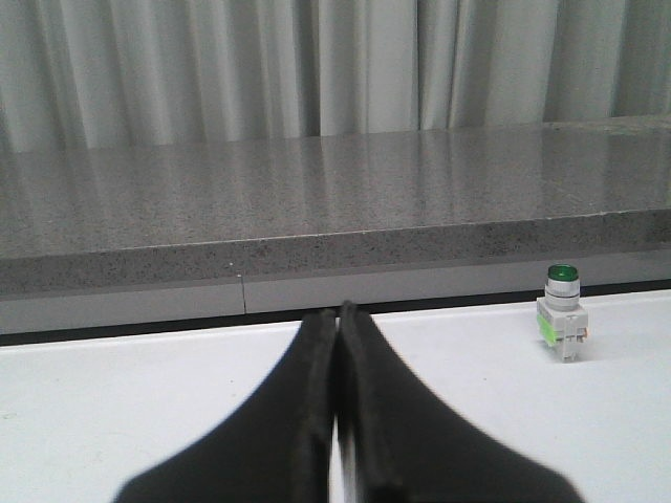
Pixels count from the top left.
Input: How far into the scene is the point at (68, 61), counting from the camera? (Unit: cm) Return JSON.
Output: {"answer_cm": 104}
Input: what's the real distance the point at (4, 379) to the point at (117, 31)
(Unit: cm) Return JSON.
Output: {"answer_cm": 80}
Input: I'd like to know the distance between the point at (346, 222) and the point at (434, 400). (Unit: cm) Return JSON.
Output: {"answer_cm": 46}
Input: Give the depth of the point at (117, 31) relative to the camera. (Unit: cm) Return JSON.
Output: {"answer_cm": 105}
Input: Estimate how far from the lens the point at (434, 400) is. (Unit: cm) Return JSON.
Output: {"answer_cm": 8}
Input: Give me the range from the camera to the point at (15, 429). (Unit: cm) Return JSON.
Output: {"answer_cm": 41}
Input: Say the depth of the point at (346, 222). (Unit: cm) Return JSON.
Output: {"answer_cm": 54}
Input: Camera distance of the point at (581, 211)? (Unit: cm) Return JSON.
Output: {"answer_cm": 54}
